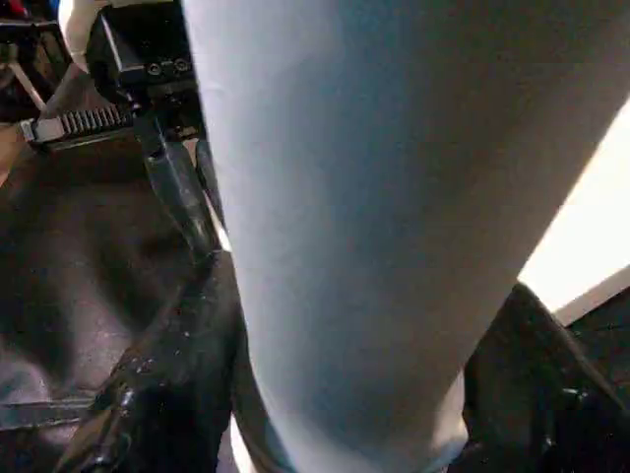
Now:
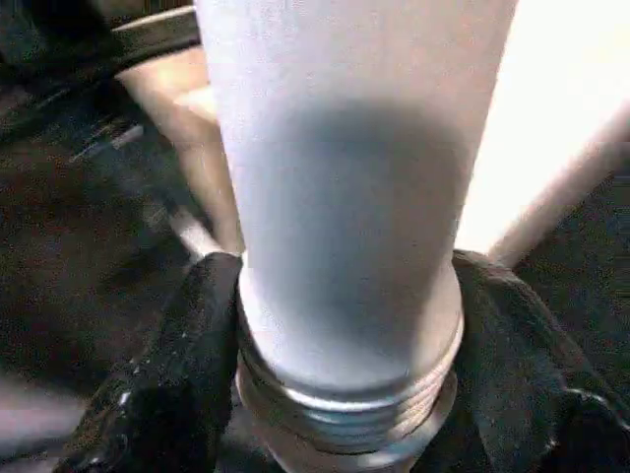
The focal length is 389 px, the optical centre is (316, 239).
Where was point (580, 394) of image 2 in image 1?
on the gripper
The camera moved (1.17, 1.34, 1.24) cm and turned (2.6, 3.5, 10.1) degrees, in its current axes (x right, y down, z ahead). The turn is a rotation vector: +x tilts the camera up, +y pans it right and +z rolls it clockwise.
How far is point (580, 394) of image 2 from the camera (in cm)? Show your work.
In image 1: it moves with the camera, so can't triangulate
Depth ≈ 5.2 cm
